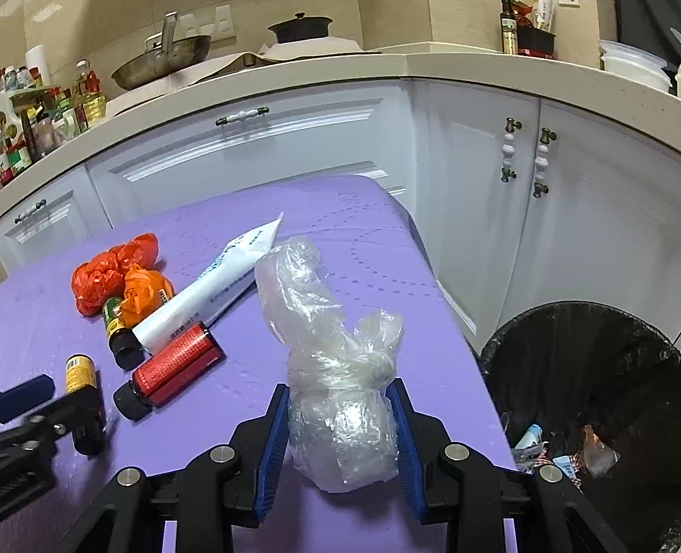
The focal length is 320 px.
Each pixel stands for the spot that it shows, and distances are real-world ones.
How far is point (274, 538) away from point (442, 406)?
3.78 inches

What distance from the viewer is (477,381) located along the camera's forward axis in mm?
146

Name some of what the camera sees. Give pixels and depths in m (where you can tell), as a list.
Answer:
- black trash bin (606, 417): 0.267 m
- clear plastic bag (334, 380)
- pan (161, 61)

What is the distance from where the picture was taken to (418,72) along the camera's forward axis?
2.057ft

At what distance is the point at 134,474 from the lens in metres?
0.06

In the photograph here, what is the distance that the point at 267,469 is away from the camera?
0.07 metres

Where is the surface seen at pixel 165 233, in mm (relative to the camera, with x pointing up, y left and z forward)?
(54, 200, 331)

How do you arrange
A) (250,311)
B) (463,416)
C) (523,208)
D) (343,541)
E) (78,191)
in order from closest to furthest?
(343,541) → (463,416) → (250,311) → (523,208) → (78,191)

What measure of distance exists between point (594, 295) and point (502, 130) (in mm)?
319

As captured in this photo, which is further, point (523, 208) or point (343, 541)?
point (523, 208)

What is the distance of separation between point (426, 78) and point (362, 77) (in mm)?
146

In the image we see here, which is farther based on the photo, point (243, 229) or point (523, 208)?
point (523, 208)

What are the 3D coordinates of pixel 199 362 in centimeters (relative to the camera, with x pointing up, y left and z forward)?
(-4.4, 7.5, 15.6)

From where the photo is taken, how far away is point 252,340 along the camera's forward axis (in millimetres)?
181

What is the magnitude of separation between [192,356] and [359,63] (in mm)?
721

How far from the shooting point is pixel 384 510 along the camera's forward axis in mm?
100

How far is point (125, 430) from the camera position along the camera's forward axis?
13.6 cm

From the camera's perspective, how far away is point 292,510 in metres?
0.10
